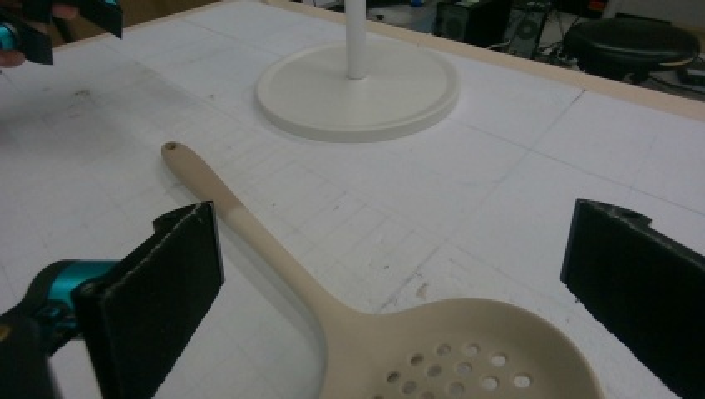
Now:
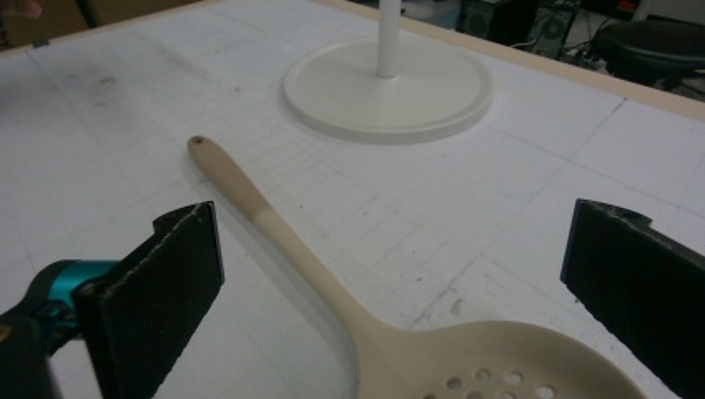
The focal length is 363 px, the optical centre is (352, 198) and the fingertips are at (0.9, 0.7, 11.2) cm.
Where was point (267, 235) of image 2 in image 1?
[240, 233]
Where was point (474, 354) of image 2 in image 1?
[437, 330]
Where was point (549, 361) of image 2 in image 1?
[505, 333]
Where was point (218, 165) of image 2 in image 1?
[192, 169]
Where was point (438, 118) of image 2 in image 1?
[405, 115]
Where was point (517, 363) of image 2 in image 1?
[476, 336]
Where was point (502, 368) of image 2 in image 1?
[462, 342]
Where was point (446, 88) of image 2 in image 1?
[414, 87]
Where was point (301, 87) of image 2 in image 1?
[274, 91]
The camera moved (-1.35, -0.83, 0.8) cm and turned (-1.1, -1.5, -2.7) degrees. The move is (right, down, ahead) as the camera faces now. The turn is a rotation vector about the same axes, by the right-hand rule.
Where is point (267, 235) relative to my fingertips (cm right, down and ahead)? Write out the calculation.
Match in image 1: (240, 233)
Lens distortion: small
Without the rotation = (240, 233) rotated by (1.1, 1.5, 2.7) degrees = (249, 221)
Disparity in x = 249 - 267 = -18 px
Pixels from centre = 249 - 352 = -103 px
Depth = (focal length × move right - pixels from centre × move ahead) / disparity = (363 × (-1.35) - (-103) × 0.8) / (-18) = (-490.05 - (-82.4)) / (-18) = -407.65 / (-18) = 22.6 cm
Right of the camera = (x - centre x) × depth / focal length = (267 - 352) × 22.6 / 363 = -5.3 cm
Down from the camera = (y - centre y) × depth / focal length = (235 - 198) × 22.6 / 363 = 2.3 cm
Offset = (right, down, depth) - fingertips = (-5.3, 2.3, 22.6) - (0.9, 0.7, 11.2) = (-6.2, 1.6, 11.4) cm
Between the fingers? no
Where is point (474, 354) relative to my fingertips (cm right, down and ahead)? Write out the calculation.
Match in image 1: (437, 330)
Lens distortion: small
Without the rotation = (437, 330) rotated by (1.1, 1.5, 2.7) degrees = (440, 327)
Disparity in x = 440 - 474 = -34 px
Pixels from centre = 440 - 352 = 88 px
Depth = (focal length × move right - pixels from centre × move ahead) / disparity = (363 × (-1.35) - 88 × 0.8) / (-34) = (-490.05 - 70.4) / (-34) = -560.45 / (-34) = 16.5 cm
Right of the camera = (x - centre x) × depth / focal length = (474 - 352) × 16.5 / 363 = 5.5 cm
Down from the camera = (y - centre y) × depth / focal length = (354 - 198) × 16.5 / 363 = 7.1 cm
Offset = (right, down, depth) - fingertips = (5.5, 7.1, 16.5) - (0.9, 0.7, 11.2) = (4.6, 6.4, 5.3) cm
Between the fingers? no
